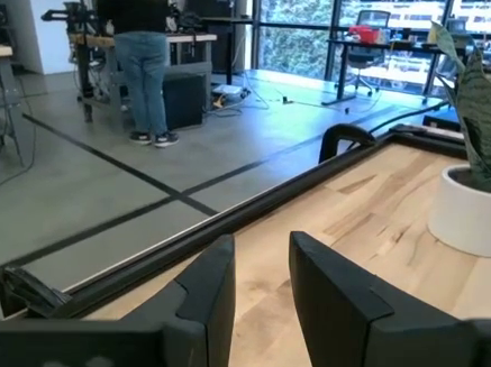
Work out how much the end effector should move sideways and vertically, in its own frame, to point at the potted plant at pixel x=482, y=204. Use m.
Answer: The gripper should go 0.263m to the right and 0.096m down.
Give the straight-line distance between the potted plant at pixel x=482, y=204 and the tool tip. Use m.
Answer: Looks like 0.384m.
